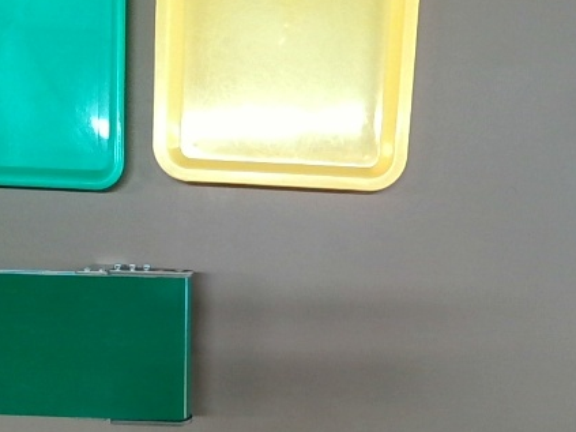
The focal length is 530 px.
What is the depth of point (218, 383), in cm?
60.7
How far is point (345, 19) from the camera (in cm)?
55.4
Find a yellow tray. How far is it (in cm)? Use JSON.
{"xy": [289, 33], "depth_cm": 55.6}
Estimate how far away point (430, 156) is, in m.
0.57
